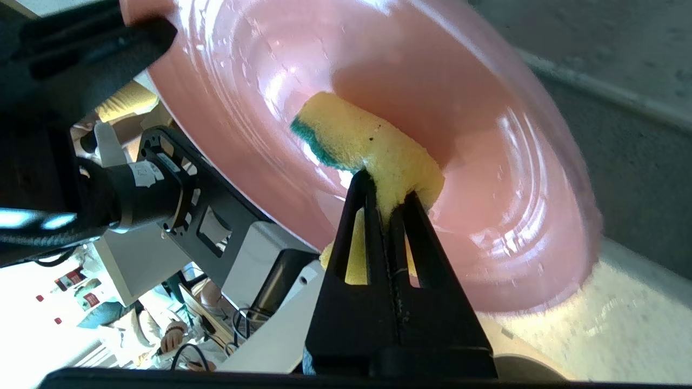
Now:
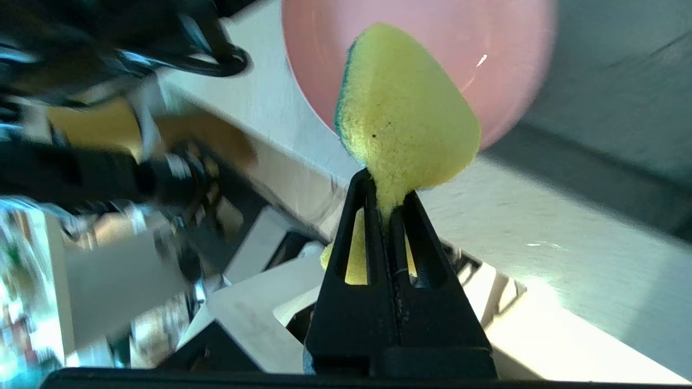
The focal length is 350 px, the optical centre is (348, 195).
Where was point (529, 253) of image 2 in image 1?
[603, 360]
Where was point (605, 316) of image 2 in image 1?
out of view
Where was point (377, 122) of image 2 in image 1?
moved
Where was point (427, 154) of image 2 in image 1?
moved
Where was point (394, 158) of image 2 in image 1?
moved
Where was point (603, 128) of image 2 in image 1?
out of view
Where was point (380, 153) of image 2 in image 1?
moved
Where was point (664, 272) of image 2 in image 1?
out of view
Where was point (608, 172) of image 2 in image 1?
out of view
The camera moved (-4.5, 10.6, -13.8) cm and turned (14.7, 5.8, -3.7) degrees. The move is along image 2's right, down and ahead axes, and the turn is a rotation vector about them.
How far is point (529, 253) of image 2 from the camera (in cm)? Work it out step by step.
Same point in image 1: (603, 360)
Lens distortion: small
Without the rotation = (603, 360) rotated by (-14.7, -5.8, 3.7) degrees = (576, 488)
Parallax in y = 488 - 253 = 235 px
Pixels from centre = 488 - 195 = 293 px
Depth = (focal length · move down - pixels from centre · move ahead) / parallax = (350 · 10.6 - 293 · (-13.8)) / 235 = (3710 - (-4043.4)) / 235 = 7753.4 / 235 = 33.0 cm
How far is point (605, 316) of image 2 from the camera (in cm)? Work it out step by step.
Same point in image 1: out of view, so can't triangulate
Depth by eye ≈ 30.7 cm
